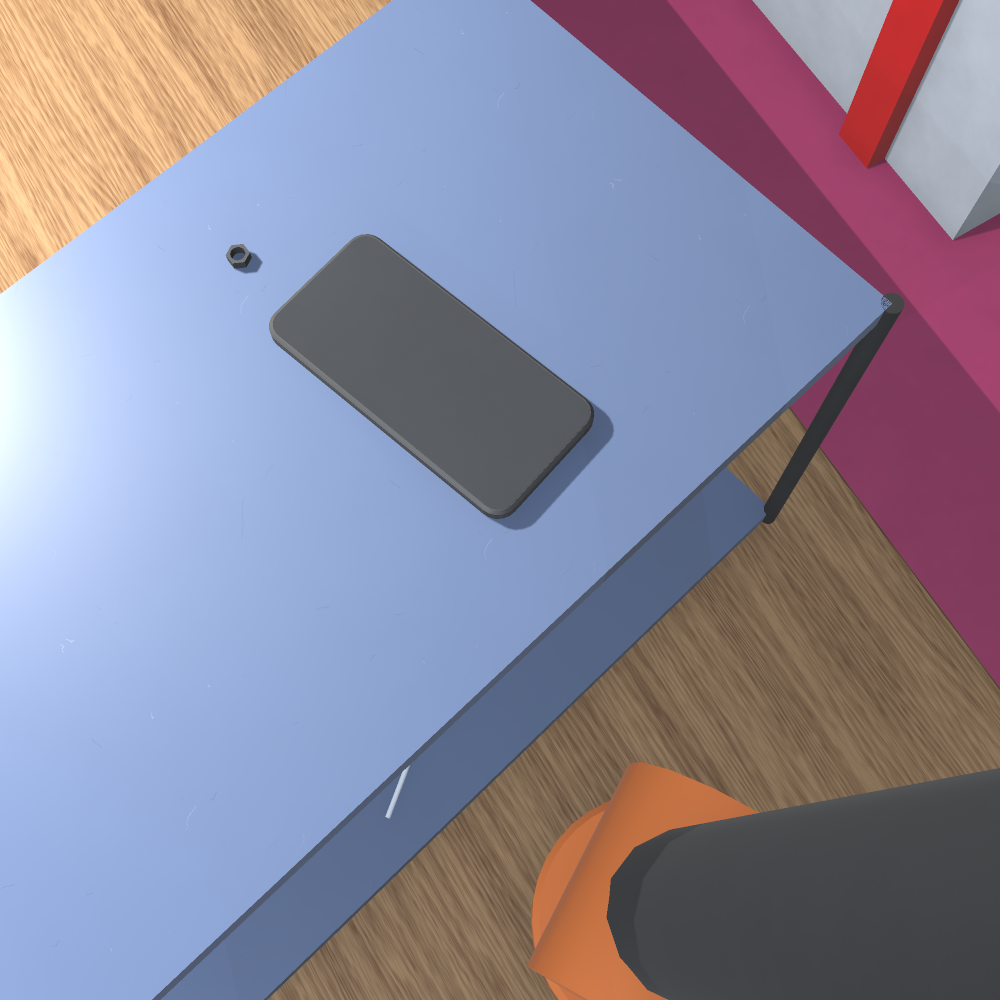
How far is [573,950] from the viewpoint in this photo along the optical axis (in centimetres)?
63.0

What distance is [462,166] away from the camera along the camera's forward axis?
61.0cm

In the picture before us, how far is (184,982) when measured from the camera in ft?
2.450

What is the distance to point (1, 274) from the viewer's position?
924 millimetres

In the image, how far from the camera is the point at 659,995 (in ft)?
1.983

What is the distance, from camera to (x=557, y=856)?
75.1cm

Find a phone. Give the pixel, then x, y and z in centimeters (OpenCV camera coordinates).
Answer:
[432, 375], at (-3.0, -5.5, 56.4)

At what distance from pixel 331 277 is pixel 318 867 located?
1.223 ft

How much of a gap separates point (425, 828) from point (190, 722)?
29.0 cm

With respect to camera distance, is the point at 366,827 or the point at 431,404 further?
the point at 366,827

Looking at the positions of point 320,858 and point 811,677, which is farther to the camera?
point 811,677

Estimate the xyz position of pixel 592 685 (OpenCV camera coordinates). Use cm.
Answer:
(5.9, 11.8, 82.0)

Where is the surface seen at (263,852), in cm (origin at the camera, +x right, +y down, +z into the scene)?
(-9.2, 13.8, 50.2)

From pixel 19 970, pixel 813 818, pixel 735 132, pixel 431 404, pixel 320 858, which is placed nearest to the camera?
pixel 813 818

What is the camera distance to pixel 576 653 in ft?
2.668

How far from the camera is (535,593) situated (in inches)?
21.19

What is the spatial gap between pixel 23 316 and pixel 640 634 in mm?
420

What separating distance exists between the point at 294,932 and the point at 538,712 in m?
0.195
